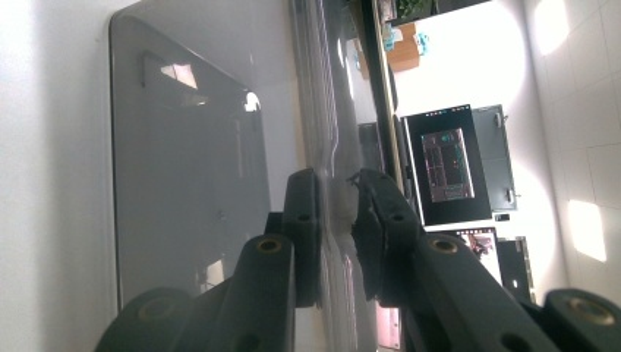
What depth would a depth sensor at the camera report for pixel (440, 47)? (Unit: mm) Roughly is fine. Reply in plain English. Pixel (440, 47) appears at a camera distance of 3871 millimetres.
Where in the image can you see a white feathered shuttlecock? This image doesn't seem to have a white feathered shuttlecock in it.
Any lid in view? Yes
